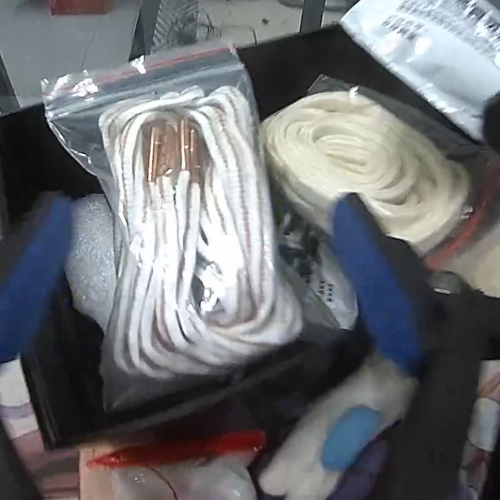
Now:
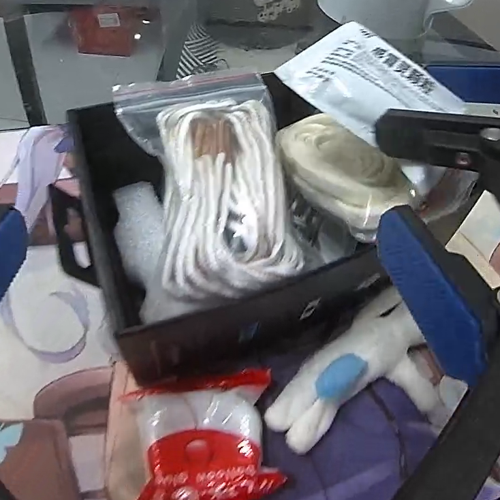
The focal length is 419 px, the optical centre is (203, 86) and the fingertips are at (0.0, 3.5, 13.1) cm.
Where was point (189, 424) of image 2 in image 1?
out of view
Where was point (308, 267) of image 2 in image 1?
[307, 330]
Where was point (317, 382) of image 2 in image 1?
[322, 444]
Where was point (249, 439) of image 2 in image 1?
out of view
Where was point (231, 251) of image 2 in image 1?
[203, 313]
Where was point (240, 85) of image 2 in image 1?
[209, 66]
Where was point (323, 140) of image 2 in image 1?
[323, 133]
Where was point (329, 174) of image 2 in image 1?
[331, 185]
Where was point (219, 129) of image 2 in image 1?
[181, 135]
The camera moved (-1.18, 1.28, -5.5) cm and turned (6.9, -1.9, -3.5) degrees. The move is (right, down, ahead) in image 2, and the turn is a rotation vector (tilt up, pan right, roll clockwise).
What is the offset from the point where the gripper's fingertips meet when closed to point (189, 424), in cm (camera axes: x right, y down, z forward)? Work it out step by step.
In image 1: out of view, so can't triangulate
Depth ≈ 12.3 cm
Right of the camera ≈ -0.6 cm
Down from the camera ≈ 13.1 cm
From the fingertips = (right, down, depth) - fingertips = (-0.6, 13.1, 12.3) - (0.0, 3.5, 13.1) = (-0.6, 9.6, -0.8) cm
Between the fingers? no
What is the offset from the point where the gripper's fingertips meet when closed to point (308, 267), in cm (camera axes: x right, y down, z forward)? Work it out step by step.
In image 1: (307, 330)
Lens distortion: too large to triangulate
Depth ≈ 15.1 cm
Right of the camera ≈ 4.1 cm
Down from the camera ≈ 7.1 cm
From the fingertips = (right, down, depth) - fingertips = (4.1, 7.1, 15.1) - (0.0, 3.5, 13.1) = (4.1, 3.6, 2.0) cm
Between the fingers? no
